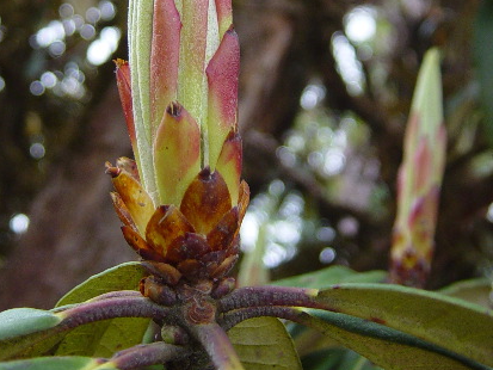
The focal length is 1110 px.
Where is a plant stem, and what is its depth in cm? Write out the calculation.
Location: (113, 309)
Edges: (65, 316), (167, 308)
Size in the image = sqrt((167 - 65)**2 + (316 - 308)**2) = 102 px
Actual size ~ 1.6 cm
Distance from the camera = focal length * actual size / size in the image = 1110 * 1.6 / 102 = 17.4 cm
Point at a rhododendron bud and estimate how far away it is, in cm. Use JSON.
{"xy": [178, 62], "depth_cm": 17.3}
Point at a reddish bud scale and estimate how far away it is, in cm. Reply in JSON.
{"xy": [195, 5], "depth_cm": 17.6}
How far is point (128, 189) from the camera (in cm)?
17.3
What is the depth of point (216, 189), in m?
0.169
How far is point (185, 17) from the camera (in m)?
0.176
